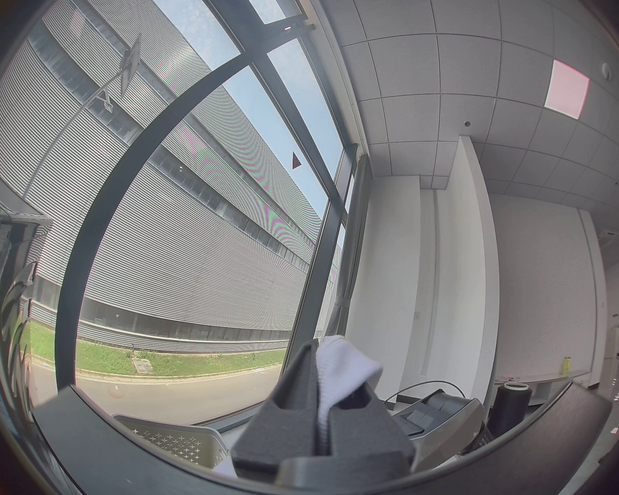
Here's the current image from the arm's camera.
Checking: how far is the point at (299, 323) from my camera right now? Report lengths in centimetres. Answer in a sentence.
The point at (299, 323) appears at a camera distance of 143.6 cm.

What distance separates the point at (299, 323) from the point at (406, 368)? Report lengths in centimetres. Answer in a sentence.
The distance from the point at (299, 323) to the point at (406, 368) is 144.1 cm.

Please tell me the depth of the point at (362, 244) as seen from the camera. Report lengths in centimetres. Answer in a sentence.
The point at (362, 244) appears at a camera distance of 218.6 cm.

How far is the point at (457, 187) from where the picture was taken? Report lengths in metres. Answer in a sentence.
The depth of the point at (457, 187) is 1.741 m.

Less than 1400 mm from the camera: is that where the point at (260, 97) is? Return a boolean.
true

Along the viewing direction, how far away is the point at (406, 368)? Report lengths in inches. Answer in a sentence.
Seen from the camera, the point at (406, 368) lies at a depth of 66.5 in.

